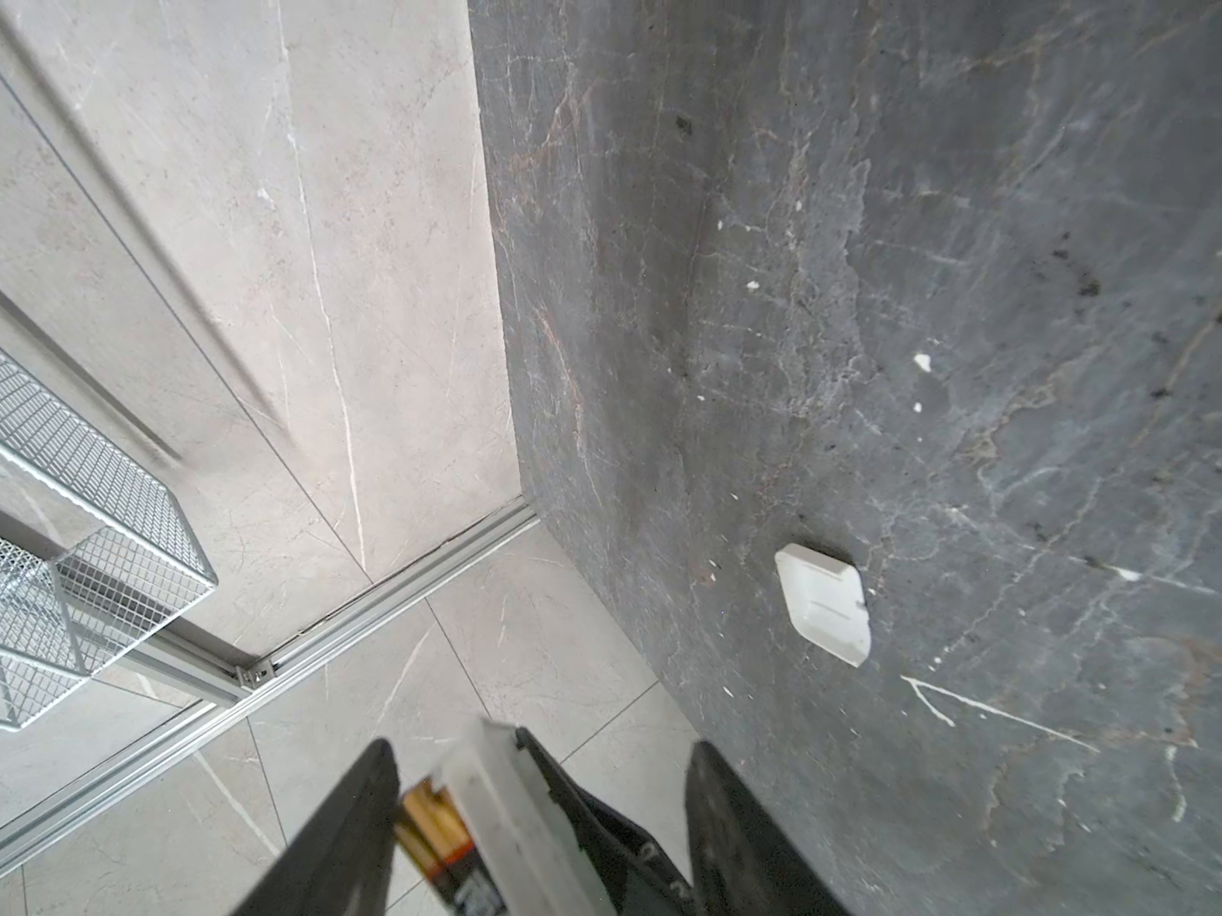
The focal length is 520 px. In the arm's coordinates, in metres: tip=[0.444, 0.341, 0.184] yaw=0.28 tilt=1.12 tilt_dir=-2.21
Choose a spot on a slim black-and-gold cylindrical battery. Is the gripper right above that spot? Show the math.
Slim black-and-gold cylindrical battery: at (435, 829)
Where the gripper would land: (1067, 363)
Offset right in the picture ≈ -0.001 m
Offset up in the picture ≈ 0.015 m (measured in the arm's xy plane; from this camera angle, the point appears below the landing spot)
Picture right, in the arm's axes = (cos(yaw), sin(yaw)) = (cos(0.28), sin(0.28)) = (0.961, 0.276)
Picture up, in the arm's axes = (-sin(yaw), cos(yaw)) = (-0.276, 0.961)
Move = offset right × picture right + offset up × picture up = -0.001 × (0.961, 0.276) + 0.015 × (-0.276, 0.961) = (-0.005, 0.014) m
Target = tip + move = (0.444, 0.341) + (-0.005, 0.014) = (0.439, 0.355) m
Distance to move = √((-0.005)² + 0.014²) = 0.015 m
Lined up (within 0.02 m)? 0.015 < 0.02, so yes
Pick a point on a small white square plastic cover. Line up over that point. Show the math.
Small white square plastic cover: at (824, 606)
Where the gripper would land: (1067, 363)
Offset right in the picture ≈ 0.015 m (measured in the arm's xy plane; from this camera angle, the point appears left of the landing spot)
Offset up in the picture ≈ -0.149 m
Picture right, in the arm's axes = (cos(yaw), sin(yaw)) = (cos(0.28), sin(0.28)) = (0.961, 0.276)
Picture up, in the arm's axes = (-sin(yaw), cos(yaw)) = (-0.276, 0.961)
Move = offset right × picture right + offset up × picture up = 0.015 × (0.961, 0.276) + (-0.149) × (-0.276, 0.961) = (0.056, -0.139) m
Target = tip + move = (0.444, 0.341) + (0.056, -0.139) = (0.500, 0.202) m
Distance to move = √(0.056² + (-0.139)²) = 0.150 m
Lined up before the move (within 0.02 m)? 0.150 ≥ 0.02, so no
